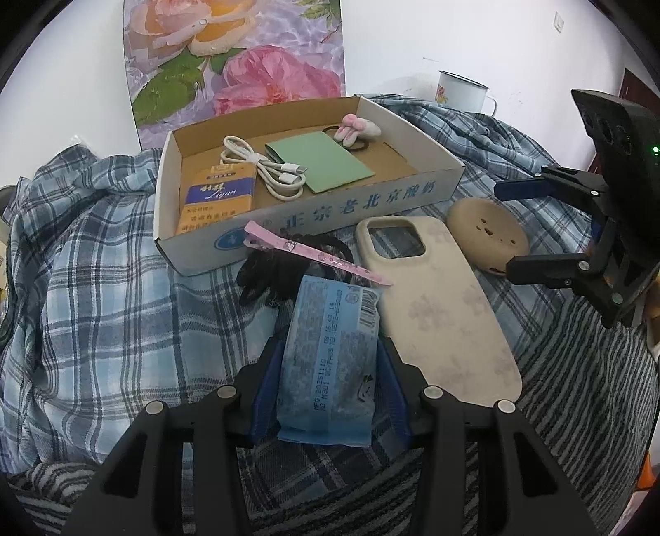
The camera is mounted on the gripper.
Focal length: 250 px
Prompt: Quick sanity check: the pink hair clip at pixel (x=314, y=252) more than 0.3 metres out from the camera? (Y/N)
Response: N

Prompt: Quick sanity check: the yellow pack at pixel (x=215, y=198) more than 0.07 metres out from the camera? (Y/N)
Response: Y

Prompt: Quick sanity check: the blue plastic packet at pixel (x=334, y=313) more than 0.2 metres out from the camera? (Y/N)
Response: N

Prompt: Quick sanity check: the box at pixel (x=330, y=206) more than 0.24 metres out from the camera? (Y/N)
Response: N

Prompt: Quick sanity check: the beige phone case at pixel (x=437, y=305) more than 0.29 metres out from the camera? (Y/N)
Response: N

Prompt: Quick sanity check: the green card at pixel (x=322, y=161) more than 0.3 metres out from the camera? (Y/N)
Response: N

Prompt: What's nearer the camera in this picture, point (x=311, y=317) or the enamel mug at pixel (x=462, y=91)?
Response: point (x=311, y=317)

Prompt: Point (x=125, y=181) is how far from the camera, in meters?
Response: 0.188

